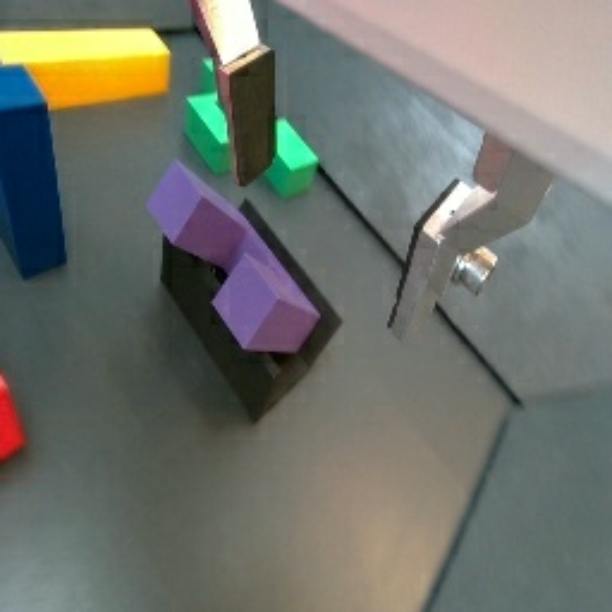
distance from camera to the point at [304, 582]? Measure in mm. 231 mm
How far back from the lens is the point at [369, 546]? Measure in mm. 257 mm
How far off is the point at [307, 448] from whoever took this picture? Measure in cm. 27.6 cm
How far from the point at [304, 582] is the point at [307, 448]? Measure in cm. 6.8 cm
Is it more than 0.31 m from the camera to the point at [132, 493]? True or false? false
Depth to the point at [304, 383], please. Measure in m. 0.304 m
